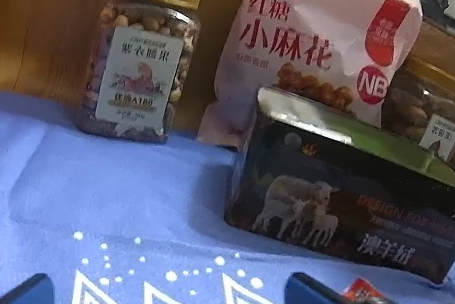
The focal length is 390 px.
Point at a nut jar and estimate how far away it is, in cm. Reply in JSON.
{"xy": [148, 28], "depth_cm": 32.2}
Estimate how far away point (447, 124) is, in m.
0.382
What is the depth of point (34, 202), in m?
0.229
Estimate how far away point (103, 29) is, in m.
0.317
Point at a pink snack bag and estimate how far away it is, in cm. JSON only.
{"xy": [317, 33], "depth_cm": 35.4}
